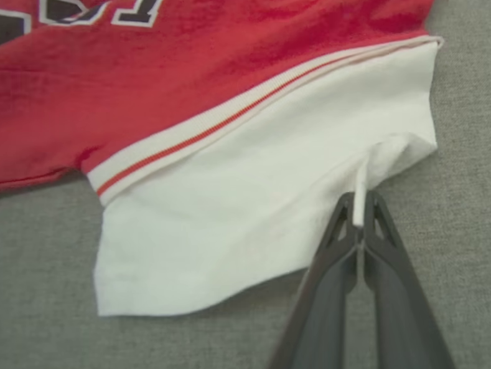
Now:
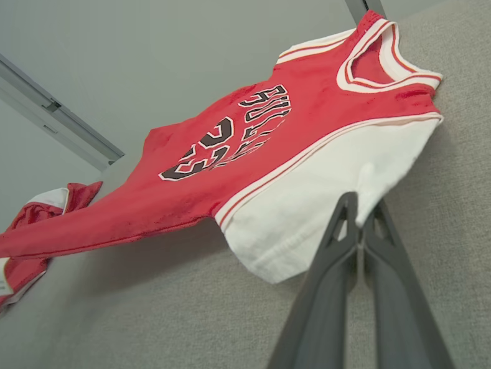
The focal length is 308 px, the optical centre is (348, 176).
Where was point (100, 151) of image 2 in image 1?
out of view
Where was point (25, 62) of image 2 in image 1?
out of view
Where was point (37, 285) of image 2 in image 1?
out of view
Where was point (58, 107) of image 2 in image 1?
out of view
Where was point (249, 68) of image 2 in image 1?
out of view
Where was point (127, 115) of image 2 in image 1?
out of view
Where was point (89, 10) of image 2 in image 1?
out of view
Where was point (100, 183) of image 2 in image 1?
out of view
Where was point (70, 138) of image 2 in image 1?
out of view
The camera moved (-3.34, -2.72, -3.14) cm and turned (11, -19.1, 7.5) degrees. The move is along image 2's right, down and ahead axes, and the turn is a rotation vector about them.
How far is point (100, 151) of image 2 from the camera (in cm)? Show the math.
Same point in image 1: out of view, so can't triangulate
Depth ≈ 106.0 cm
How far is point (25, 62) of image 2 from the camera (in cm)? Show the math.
Same point in image 1: out of view, so can't triangulate
Depth ≈ 86.0 cm
